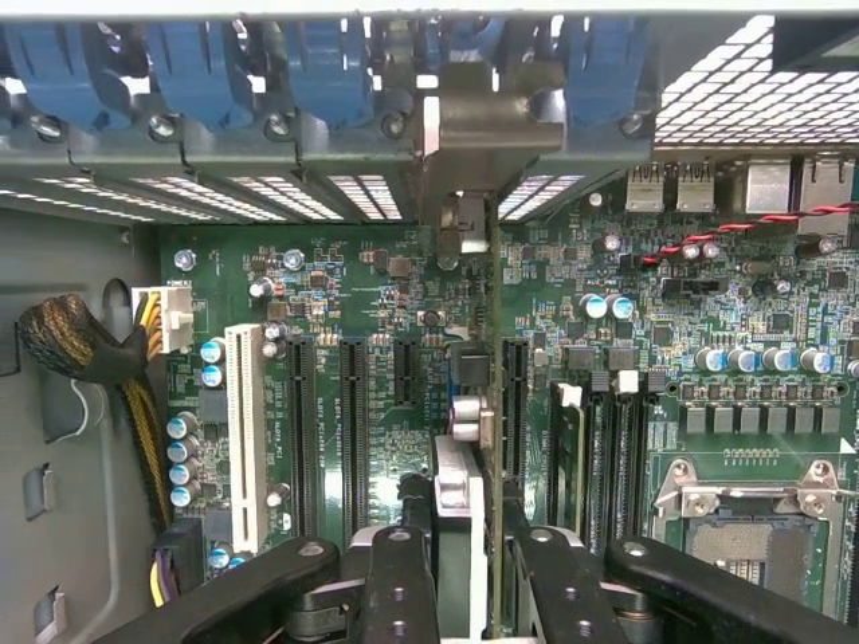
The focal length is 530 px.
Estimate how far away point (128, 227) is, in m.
0.19
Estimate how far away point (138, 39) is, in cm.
8.4
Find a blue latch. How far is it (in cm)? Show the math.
Pixel: (197, 59)
Edge pixels: (159, 84), (244, 64)
Span in the image = sqrt((244 - 159)**2 + (84 - 64)**2) = 87 px
Real span ~ 1.3 cm
Depth = focal length * real span / span in the image = 530 * 1.3 / 87 = 7.9 cm
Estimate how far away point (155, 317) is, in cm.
17.7
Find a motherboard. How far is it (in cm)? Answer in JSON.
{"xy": [678, 409], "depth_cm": 20.6}
